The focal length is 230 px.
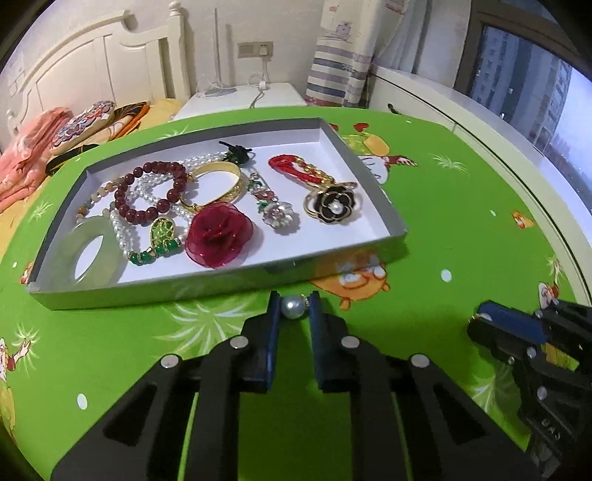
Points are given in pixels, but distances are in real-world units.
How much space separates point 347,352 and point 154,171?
0.226 m

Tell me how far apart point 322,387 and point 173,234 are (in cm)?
13.6

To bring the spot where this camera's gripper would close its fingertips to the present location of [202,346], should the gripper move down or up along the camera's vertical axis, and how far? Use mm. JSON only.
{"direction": "down", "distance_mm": 23}

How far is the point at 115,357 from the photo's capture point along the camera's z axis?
0.320ft

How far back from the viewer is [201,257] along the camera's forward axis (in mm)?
133

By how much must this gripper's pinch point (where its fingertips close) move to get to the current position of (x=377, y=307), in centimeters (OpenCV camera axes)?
(5.1, 0.5, 0.0)

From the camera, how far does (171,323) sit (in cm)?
11.7

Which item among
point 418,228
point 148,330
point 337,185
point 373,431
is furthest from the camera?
point 418,228

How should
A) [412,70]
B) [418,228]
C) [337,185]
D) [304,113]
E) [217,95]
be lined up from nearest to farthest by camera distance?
1. [337,185]
2. [418,228]
3. [304,113]
4. [412,70]
5. [217,95]

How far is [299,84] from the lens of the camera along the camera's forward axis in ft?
3.302

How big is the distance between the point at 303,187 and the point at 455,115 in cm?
41.6

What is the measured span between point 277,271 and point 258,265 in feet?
0.041

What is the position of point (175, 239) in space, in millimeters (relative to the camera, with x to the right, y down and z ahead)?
(-82, -3, 142)

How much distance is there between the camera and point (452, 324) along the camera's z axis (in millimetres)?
121

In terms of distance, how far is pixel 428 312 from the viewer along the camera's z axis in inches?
5.02

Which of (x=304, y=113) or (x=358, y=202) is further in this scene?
(x=304, y=113)

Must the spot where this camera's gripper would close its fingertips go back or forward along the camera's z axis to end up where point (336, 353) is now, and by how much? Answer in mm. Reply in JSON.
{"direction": "back", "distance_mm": 54}

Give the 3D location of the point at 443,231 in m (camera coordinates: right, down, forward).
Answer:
(0.132, -0.011, 0.172)

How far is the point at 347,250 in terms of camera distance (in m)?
0.123

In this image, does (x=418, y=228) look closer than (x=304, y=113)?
Yes

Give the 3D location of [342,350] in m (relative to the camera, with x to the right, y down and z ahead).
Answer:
(0.017, 0.039, 0.076)

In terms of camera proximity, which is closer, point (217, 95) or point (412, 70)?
point (412, 70)

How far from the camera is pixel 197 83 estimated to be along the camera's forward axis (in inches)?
34.91

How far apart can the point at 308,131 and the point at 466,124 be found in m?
0.353

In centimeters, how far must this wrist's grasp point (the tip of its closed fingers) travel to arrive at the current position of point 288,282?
1.3

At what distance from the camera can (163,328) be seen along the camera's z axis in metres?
0.115

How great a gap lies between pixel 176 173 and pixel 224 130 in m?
0.070
